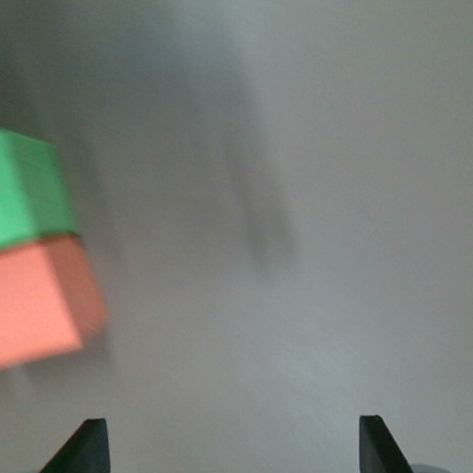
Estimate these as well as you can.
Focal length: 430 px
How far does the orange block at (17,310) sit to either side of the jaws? left 122 mm
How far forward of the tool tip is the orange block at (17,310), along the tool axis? 72 mm
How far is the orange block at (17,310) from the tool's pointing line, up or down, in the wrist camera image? up 28 mm
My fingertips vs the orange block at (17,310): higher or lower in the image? lower
